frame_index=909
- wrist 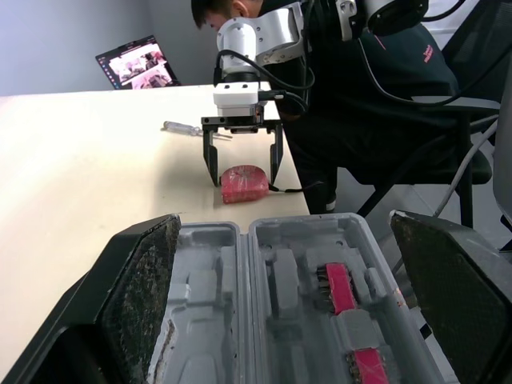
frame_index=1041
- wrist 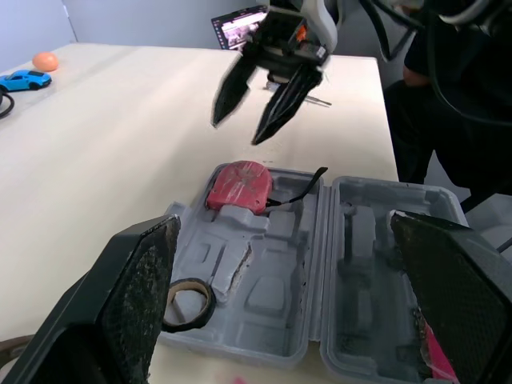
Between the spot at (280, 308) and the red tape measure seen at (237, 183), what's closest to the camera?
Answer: The spot at (280, 308).
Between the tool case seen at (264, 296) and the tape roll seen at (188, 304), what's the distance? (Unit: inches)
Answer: 2 in.
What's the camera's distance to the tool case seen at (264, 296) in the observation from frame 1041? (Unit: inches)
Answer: 9 in.
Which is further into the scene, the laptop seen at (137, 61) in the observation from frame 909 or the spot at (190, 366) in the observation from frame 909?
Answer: The laptop seen at (137, 61) in the observation from frame 909.
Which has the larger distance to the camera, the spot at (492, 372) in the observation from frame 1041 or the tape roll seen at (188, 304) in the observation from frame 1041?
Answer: The tape roll seen at (188, 304) in the observation from frame 1041.
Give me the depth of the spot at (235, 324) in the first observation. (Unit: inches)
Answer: 9 in.
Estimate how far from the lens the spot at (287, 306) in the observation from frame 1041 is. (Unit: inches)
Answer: 9 in.
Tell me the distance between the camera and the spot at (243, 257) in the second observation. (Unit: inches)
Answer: 10 in.
